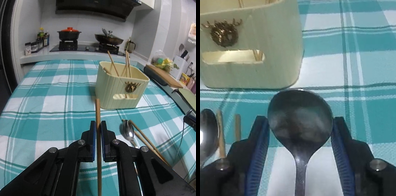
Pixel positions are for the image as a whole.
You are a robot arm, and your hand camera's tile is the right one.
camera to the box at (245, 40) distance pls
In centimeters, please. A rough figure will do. 26 centimeters
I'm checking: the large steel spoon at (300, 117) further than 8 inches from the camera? no
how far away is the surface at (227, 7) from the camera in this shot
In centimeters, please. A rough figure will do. 36 centimeters
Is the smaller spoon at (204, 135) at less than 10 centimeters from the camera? no
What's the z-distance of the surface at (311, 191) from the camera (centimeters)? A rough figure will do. 20 centimeters
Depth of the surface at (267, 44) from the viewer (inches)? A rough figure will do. 10 inches
